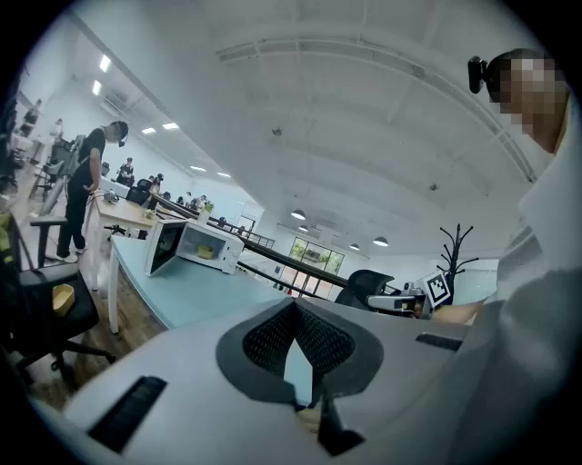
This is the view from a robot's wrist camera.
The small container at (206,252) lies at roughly 0.88 m from the camera.
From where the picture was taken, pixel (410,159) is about 2.12 m away.
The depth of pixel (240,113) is 2.16 m.
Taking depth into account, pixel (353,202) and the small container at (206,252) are 4.71 m apart.
